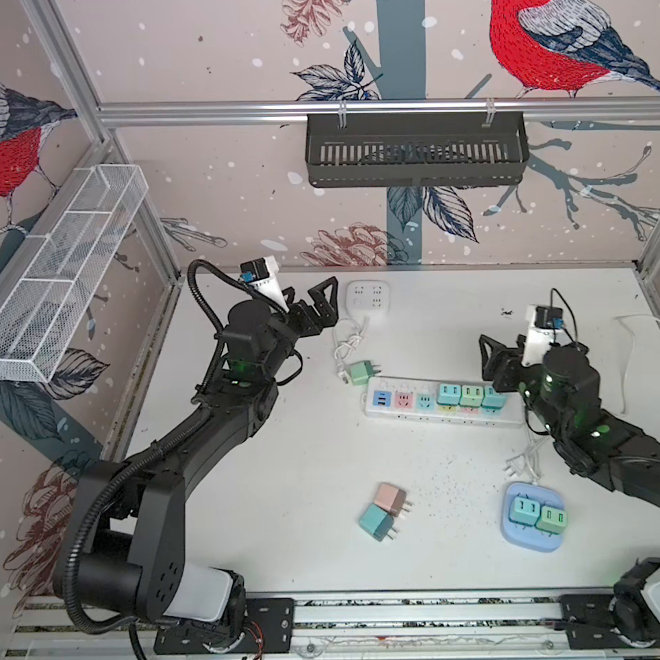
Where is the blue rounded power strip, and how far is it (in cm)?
(530, 537), 80.6 cm
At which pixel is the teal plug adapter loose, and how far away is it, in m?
(525, 511), 0.788 m
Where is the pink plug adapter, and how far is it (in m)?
(390, 498), 0.858 m
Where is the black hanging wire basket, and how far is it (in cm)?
(342, 150), 95.8 cm
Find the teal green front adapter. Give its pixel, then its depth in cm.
(374, 519), 83.5 cm
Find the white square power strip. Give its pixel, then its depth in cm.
(370, 296), 114.7 cm
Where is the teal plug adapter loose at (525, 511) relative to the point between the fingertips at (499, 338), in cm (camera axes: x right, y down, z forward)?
3.0, 27.1, -4.7
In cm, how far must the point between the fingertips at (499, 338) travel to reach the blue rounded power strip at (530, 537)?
32.4
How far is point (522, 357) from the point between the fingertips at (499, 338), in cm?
10.4
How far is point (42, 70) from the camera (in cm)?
85.1
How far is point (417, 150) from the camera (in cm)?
106.5
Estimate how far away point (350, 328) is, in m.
1.117
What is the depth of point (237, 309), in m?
0.670
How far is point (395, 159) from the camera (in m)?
1.072
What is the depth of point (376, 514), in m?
0.841
